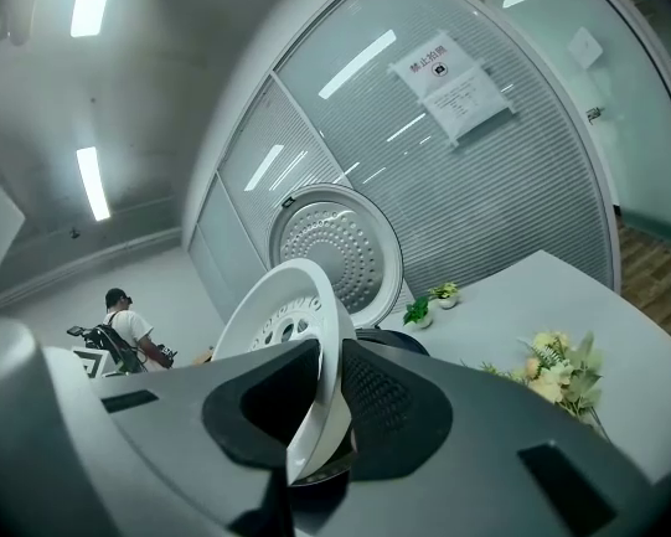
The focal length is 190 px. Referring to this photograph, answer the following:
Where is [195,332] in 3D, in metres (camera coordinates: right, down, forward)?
(-2.247, 1.104, 2.543)

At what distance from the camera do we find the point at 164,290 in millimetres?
2360

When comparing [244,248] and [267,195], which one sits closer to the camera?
[267,195]

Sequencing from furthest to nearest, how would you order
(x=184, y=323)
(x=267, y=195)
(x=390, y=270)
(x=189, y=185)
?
(x=184, y=323)
(x=189, y=185)
(x=267, y=195)
(x=390, y=270)

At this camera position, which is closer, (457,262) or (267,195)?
(457,262)

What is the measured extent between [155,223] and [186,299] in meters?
1.400

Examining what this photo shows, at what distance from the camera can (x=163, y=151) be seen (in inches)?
66.05

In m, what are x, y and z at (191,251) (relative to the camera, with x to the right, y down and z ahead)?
(-2.361, -0.238, 2.585)

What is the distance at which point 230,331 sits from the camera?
7.68 inches

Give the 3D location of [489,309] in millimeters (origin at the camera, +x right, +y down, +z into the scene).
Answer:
(417, 120, 430)

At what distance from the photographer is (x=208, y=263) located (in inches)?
91.42

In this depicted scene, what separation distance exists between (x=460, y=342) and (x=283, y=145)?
132.1 cm

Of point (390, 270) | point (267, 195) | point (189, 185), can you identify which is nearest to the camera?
point (390, 270)

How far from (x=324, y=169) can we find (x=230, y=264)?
5.286 feet

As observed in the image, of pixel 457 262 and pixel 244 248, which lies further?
pixel 244 248

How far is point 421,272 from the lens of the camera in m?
0.933

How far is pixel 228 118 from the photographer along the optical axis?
1.136 metres

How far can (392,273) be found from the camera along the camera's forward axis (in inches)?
10.71

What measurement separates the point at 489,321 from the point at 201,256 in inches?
122.77

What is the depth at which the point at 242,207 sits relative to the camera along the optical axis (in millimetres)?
1464

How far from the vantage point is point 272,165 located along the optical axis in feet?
3.712

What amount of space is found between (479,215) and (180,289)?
3744mm

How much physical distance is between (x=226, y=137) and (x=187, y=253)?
2.417 meters
